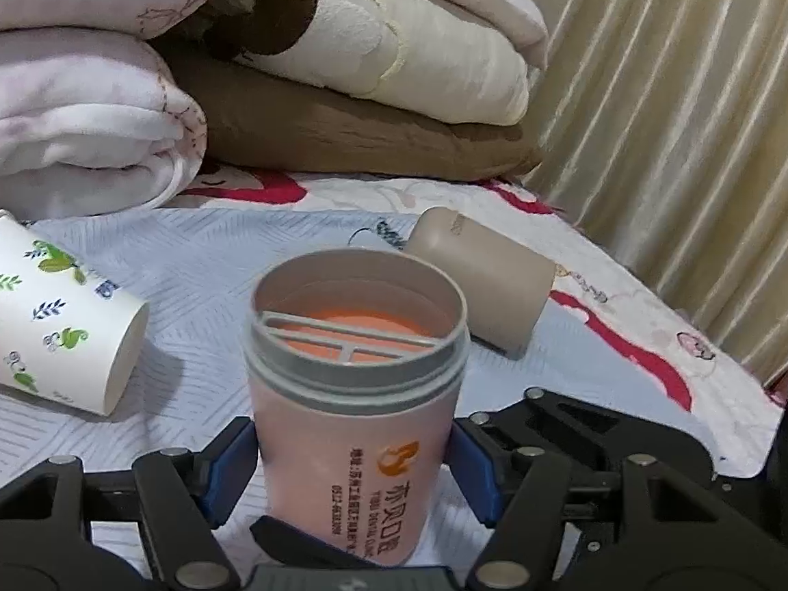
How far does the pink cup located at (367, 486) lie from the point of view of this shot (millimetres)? About 124mm from the camera.
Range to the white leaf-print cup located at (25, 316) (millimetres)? Roughly 168mm from the viewpoint.
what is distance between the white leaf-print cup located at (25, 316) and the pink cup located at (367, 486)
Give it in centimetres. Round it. The distance is about 14cm.
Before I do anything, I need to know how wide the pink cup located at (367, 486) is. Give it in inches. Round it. Around 2in, I'd say.
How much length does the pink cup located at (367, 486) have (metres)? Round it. Estimated 0.08m.
